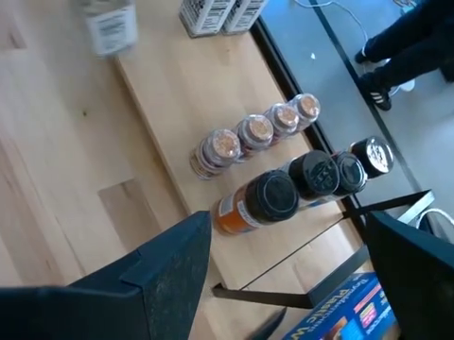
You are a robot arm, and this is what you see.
Which way, right or left, is the wrong direction to pan the camera to centre the blue box seen at (353,316)?
Left.
Would the blue box seen at (353,316) sit on the right once the photo is rotated through 180 degrees?
No.
